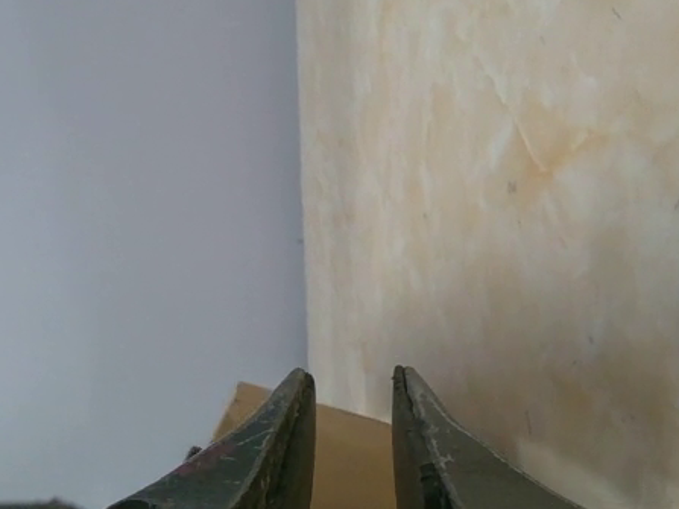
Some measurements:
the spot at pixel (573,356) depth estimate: 20 cm
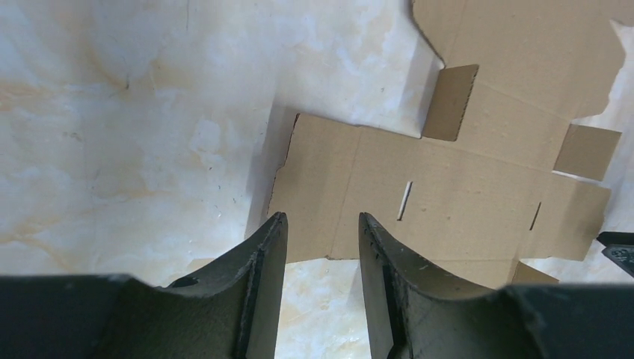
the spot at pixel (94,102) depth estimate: 14 cm
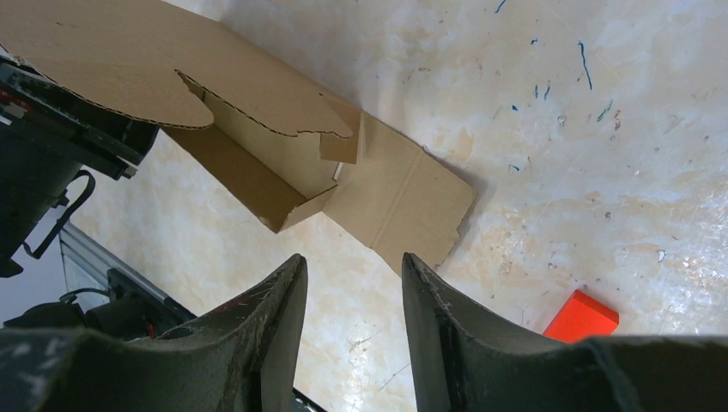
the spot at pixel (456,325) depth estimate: 8 cm
